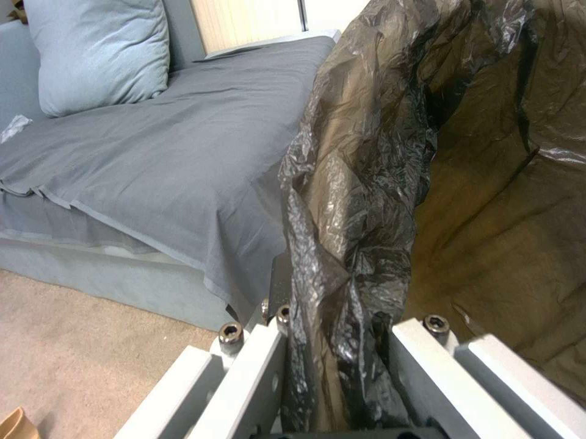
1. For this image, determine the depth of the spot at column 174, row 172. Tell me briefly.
Estimated at 53.6 cm.
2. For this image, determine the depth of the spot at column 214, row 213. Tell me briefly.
Estimated at 45.8 cm.
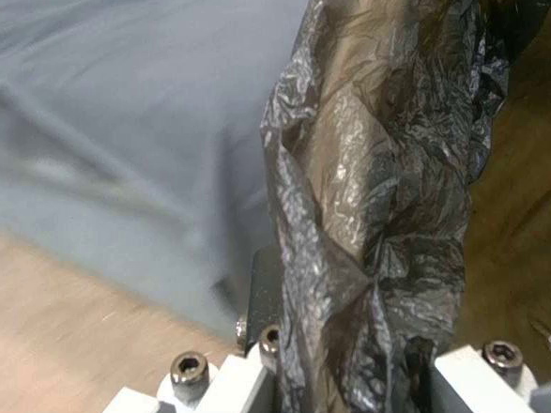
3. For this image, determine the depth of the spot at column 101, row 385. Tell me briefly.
Estimated at 62.8 cm.
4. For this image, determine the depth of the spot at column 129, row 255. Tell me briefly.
Estimated at 66.1 cm.
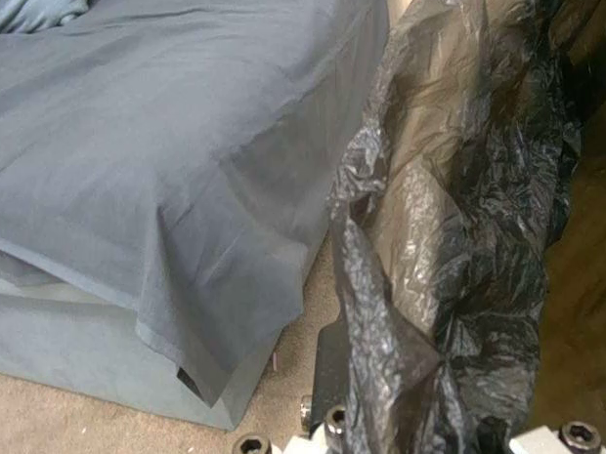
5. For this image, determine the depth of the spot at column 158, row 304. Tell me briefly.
Estimated at 43.8 cm.
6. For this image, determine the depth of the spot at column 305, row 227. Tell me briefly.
Estimated at 60.3 cm.
